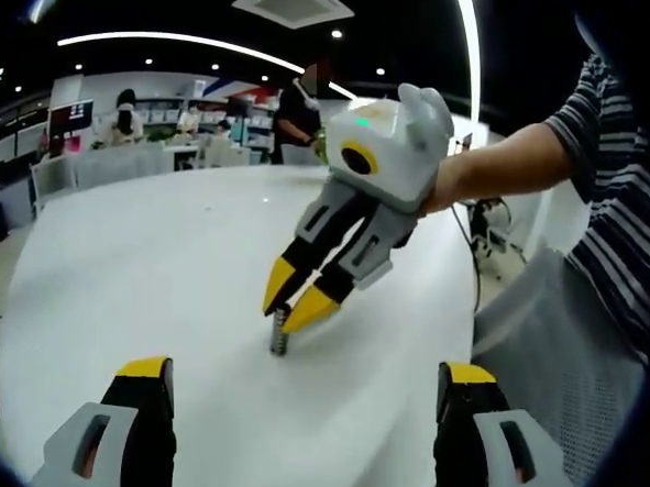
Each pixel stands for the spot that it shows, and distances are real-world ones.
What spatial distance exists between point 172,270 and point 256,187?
56.8cm

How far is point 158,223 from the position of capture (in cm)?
39.7

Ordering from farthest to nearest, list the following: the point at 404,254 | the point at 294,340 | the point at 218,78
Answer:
the point at 218,78
the point at 404,254
the point at 294,340

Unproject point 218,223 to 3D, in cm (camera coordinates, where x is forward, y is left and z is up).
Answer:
(44.6, 21.9, 4.3)

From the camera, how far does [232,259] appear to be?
1.091 ft

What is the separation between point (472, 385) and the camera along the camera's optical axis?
0.231ft

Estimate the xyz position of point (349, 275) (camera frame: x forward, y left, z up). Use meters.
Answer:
(0.166, -0.017, -0.023)

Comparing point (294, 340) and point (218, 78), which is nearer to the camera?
point (294, 340)

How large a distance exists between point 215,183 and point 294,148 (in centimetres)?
85.8

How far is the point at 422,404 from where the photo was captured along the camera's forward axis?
166 millimetres

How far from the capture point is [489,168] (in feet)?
0.654

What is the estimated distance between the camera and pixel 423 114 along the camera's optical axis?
4.50 inches

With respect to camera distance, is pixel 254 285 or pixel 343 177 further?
pixel 254 285

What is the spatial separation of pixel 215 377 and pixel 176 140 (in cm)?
331.3

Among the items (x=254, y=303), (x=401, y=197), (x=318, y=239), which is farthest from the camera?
(x=254, y=303)

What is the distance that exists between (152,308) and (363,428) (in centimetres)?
24.8

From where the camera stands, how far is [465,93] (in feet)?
10.149

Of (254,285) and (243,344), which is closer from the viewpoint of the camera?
(243,344)

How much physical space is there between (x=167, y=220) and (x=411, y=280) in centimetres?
49.9

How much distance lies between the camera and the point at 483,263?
274.6 centimetres

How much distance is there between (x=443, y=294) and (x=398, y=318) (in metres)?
0.131

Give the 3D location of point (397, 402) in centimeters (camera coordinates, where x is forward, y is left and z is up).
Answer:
(16.7, -6.8, -14.2)

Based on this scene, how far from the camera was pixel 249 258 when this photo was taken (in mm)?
344
